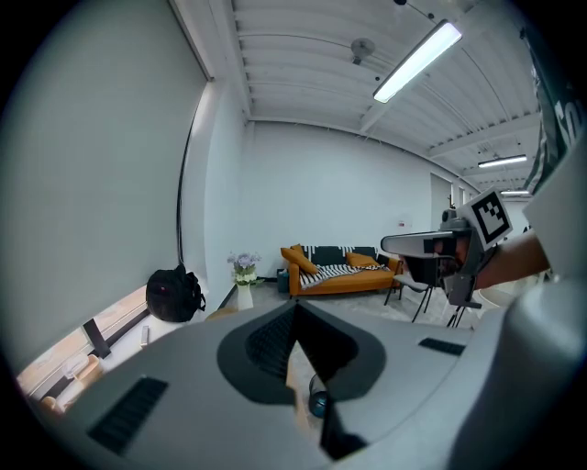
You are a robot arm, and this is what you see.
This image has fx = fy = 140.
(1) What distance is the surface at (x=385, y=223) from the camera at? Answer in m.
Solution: Somewhere near 2.360m.
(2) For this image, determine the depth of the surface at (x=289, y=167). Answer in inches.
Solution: Roughly 81.9in from the viewpoint.
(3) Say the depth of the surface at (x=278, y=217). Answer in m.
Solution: Its depth is about 2.158m.
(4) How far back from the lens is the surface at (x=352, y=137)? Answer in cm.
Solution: The camera is 211.8cm from the surface at (x=352, y=137).
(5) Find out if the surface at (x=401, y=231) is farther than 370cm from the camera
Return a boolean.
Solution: false
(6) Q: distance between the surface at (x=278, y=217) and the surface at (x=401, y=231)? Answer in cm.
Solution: 234.1cm
